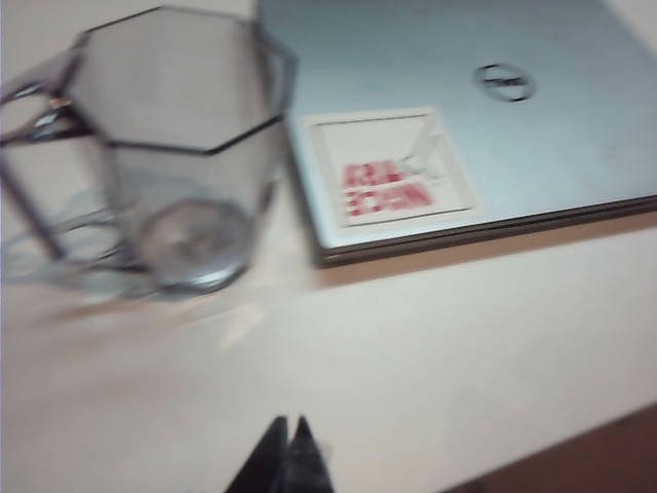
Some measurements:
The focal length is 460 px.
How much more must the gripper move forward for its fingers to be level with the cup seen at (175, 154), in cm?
7.7 centimetres from the fingertips.
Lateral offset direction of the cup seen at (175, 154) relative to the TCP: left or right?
I'm going with left.
